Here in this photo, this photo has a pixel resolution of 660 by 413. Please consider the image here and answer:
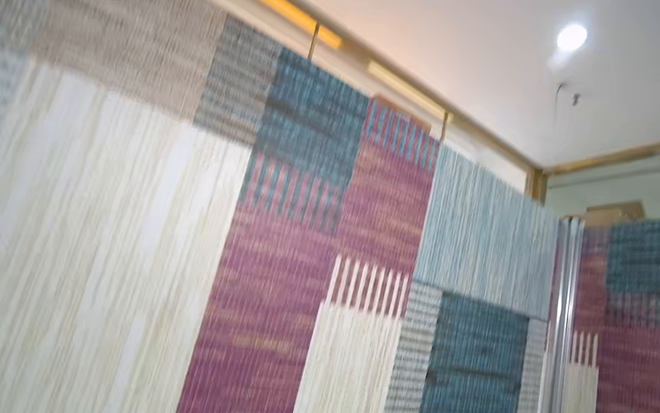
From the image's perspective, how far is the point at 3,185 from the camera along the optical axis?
1.297ft

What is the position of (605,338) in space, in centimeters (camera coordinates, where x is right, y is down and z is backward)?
(53.5, 24.0, -66.6)

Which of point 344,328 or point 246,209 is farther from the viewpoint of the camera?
point 344,328

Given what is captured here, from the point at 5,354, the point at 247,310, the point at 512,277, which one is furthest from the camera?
the point at 512,277

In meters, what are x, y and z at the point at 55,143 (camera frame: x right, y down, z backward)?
(-0.242, -0.050, -0.413)

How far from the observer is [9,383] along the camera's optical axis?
0.38 metres

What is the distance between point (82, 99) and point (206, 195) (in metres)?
0.13

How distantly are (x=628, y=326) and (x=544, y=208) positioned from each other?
26.4cm

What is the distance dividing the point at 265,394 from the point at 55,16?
1.347 feet

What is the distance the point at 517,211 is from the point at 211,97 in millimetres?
557

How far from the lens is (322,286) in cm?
51.5

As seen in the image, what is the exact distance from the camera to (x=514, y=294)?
695 mm

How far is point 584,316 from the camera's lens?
717 millimetres

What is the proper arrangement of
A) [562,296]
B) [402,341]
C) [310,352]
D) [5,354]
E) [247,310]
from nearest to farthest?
[5,354] < [247,310] < [310,352] < [402,341] < [562,296]

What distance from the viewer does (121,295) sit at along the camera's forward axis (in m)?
0.42

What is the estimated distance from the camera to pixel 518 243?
2.323 ft

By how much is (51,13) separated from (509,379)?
30.99 inches

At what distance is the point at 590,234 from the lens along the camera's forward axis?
0.76 meters

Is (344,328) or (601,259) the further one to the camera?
(601,259)

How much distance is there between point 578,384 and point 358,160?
2.008 ft

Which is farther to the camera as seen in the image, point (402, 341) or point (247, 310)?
point (402, 341)

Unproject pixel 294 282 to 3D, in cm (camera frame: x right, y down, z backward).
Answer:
(-4.1, 8.9, -49.9)

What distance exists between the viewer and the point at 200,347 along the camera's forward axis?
1.472 feet
